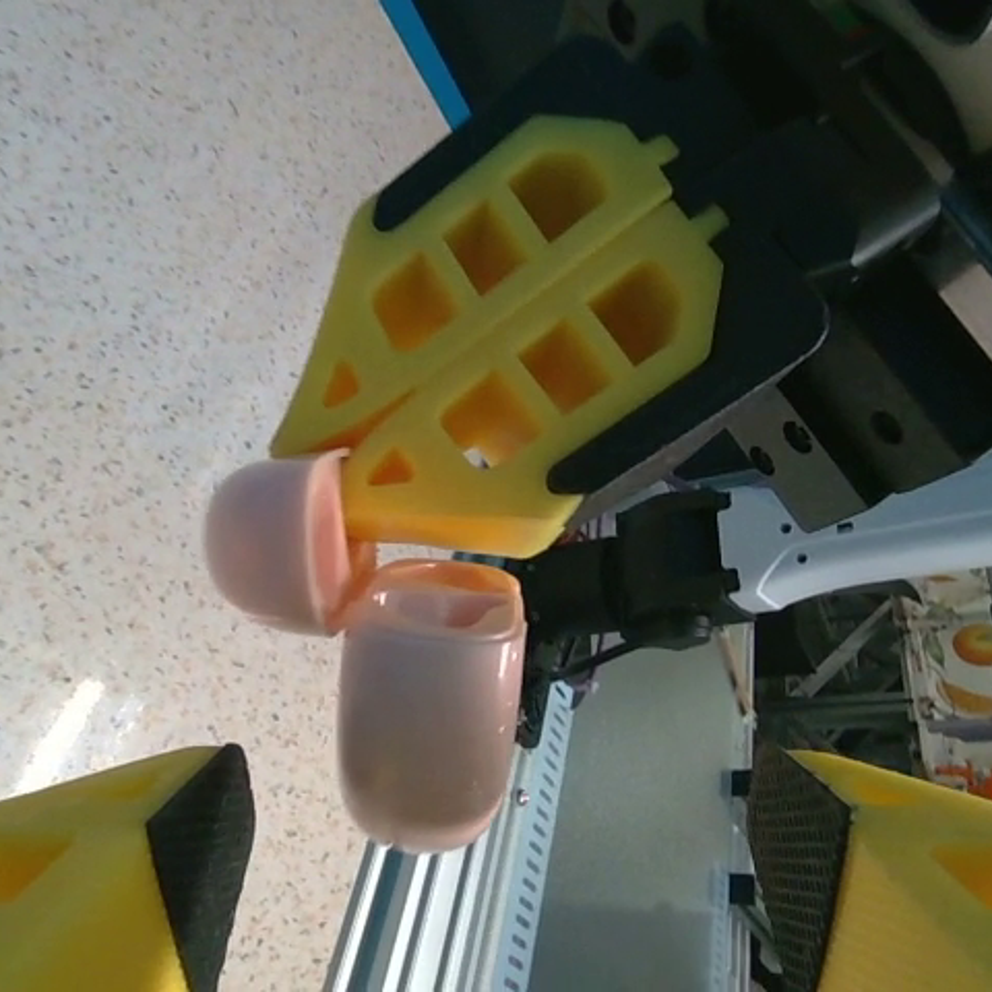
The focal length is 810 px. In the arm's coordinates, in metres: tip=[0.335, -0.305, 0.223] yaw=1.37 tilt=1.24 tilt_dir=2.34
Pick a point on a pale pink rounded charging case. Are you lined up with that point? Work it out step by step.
Pale pink rounded charging case: pixel (428, 724)
Going straight down, the gripper lands at: (448, 792)
Offset right in the image ≈ -0.005 m
Offset up in the image ≈ 0.007 m
Image right, in the arm's axes = (cos(yaw), sin(yaw)) = (cos(1.37), sin(1.37)) = (0.199, 0.980)
Image up, in the arm's axes = (-sin(yaw), cos(yaw)) = (-0.980, 0.199)
Move = offset right × image right + offset up × image up = -0.005 × (0.199, 0.980) + 0.007 × (-0.980, 0.199) = (-0.008, -0.004) m
New position = tip + move = (0.335, -0.305) + (-0.008, -0.004) = (0.327, -0.309) m
Distance to move = √((-0.008)² + (-0.004)²) = 0.009 m
Lined up (within 0.02 m)? 0.009 < 0.02, so yes
